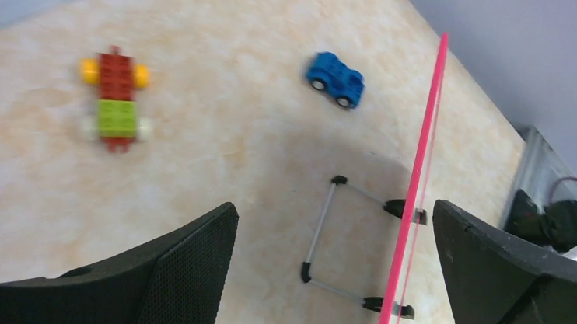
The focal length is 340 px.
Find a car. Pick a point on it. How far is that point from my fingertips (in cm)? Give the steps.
Where the fingertips would meet: pixel (335, 209), depth ≈ 14.9 cm
Car: pixel (333, 79), depth ≈ 51.1 cm
Ahead = object depth − fingertip depth = 51.1 − 14.9 = 36.2 cm
Right of the fingertips ≈ -0.3 cm
Down from the fingertips ≈ -15.0 cm
Straight-line distance = √(ahead² + right² + down²) = √(36.2² + (-0.3)² + (-15.0)²) = 39.2 cm
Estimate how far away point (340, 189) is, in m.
0.498
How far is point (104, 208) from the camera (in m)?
0.343
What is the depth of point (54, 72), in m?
0.355
